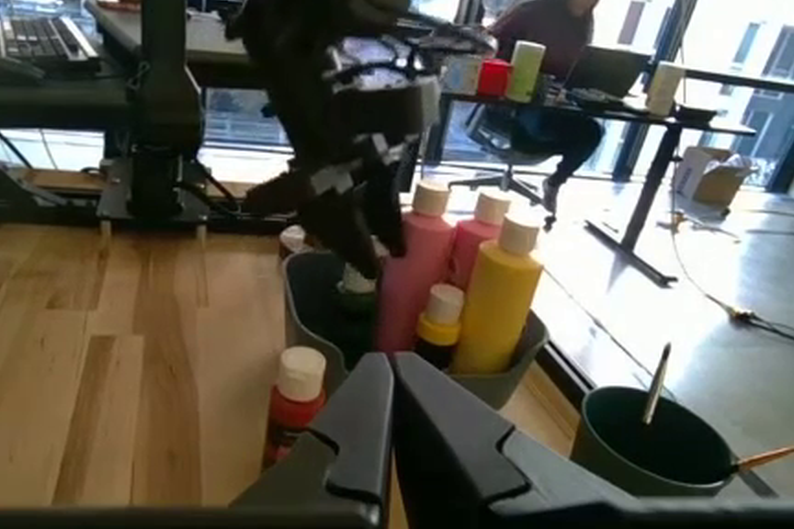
Which of the two gets the larger horizontal pixel coordinate, the bottle @ (508, 270) or the dark cup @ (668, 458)?
=> the dark cup
Pushing the dark cup from its left side in the image, would it travel toward the edge or the middle of the photo?
=> the edge
